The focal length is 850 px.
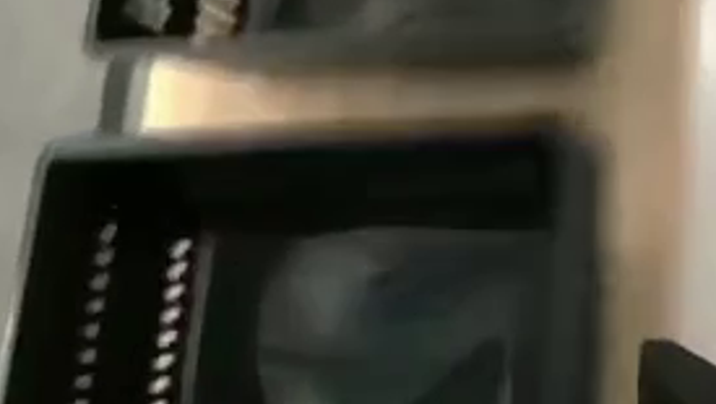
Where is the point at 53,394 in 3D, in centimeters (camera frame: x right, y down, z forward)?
(-8.5, 5.5, 25.4)

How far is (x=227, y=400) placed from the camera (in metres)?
0.28

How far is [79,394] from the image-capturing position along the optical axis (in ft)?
0.85

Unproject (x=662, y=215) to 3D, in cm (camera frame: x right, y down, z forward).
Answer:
(8.2, 0.3, 21.6)

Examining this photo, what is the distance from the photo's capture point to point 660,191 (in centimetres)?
21.7

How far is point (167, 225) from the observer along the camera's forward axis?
0.918ft

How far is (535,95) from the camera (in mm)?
229

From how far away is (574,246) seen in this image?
17.6cm

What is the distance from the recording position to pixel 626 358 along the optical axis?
8.22 inches

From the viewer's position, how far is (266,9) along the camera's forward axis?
0.31m

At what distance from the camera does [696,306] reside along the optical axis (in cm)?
35.8
